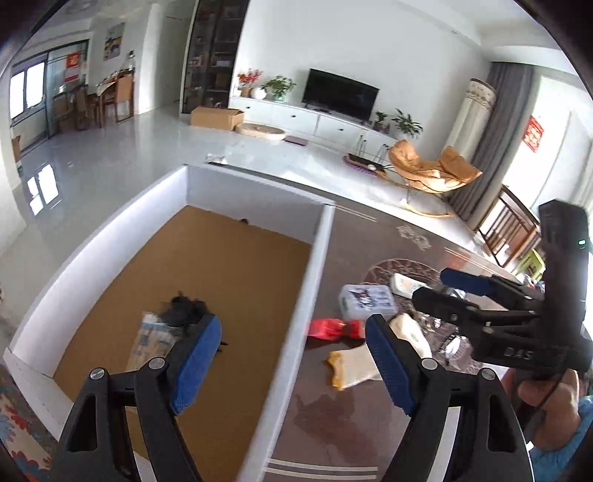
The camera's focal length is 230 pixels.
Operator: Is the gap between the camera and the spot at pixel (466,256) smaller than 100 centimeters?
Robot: yes
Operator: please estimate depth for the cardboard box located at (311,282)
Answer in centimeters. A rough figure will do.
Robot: ~26 centimeters
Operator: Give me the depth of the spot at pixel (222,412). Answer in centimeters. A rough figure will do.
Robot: ~21 centimeters
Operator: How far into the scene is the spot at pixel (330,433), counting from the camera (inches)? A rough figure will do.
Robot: ~9 inches
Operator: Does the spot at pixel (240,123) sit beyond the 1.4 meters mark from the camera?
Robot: yes
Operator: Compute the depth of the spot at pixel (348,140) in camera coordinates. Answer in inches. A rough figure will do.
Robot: ~96 inches
